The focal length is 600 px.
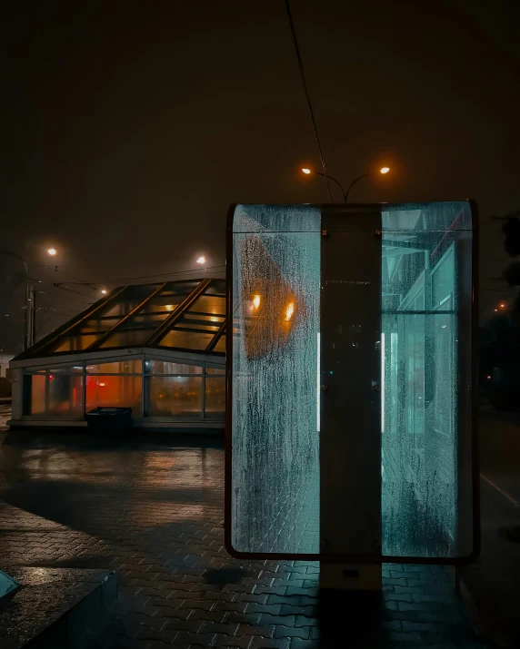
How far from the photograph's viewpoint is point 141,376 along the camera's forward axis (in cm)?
1973

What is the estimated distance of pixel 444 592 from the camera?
5.11 m

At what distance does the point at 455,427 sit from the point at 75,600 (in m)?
3.04

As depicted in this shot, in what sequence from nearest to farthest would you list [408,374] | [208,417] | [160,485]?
1. [408,374]
2. [160,485]
3. [208,417]

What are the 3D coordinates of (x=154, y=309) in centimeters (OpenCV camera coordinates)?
(-412, -60, 2327)

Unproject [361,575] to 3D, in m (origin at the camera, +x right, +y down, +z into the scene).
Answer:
(0.85, 2.10, 4.99)

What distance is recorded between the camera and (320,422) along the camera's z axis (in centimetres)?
475

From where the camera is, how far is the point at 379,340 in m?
4.70

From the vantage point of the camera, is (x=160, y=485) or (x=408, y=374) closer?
(x=408, y=374)

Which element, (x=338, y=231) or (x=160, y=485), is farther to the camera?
(x=160, y=485)

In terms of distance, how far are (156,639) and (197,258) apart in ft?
106

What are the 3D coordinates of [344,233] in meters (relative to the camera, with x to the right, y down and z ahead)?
(0.67, -0.73, 4.77)

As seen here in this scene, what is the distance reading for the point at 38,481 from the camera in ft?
35.3

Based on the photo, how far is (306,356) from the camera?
479 centimetres

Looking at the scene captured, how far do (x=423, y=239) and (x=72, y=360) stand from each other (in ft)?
57.7

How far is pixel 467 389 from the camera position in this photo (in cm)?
448

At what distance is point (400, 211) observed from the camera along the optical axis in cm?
468

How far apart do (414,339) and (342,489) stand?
4.29 ft

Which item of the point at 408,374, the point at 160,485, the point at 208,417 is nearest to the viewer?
the point at 408,374

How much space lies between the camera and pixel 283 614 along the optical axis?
4.60 meters

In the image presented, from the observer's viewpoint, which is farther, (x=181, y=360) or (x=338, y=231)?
(x=181, y=360)

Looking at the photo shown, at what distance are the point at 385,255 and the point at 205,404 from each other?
14931 mm

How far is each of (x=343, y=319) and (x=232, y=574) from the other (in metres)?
2.68
